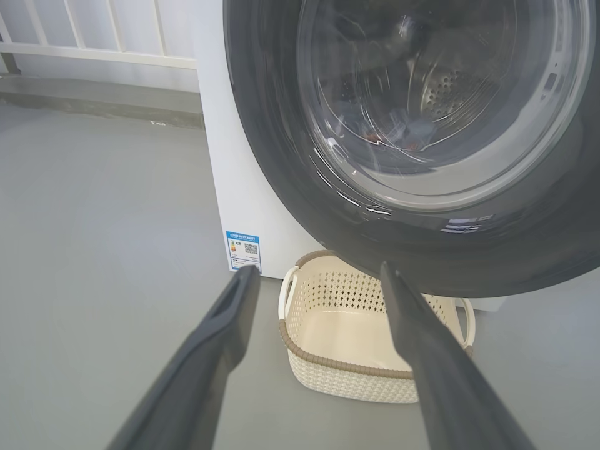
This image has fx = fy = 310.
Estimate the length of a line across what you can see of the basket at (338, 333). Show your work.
True size ≈ 23.8 cm
Edge pixels: (310, 253), (362, 400)
Apparent size = √((362 - 310)² + (400 - 253)²) = 156 px
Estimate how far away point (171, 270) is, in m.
0.649
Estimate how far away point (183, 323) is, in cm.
55.0
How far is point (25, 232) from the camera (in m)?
0.698
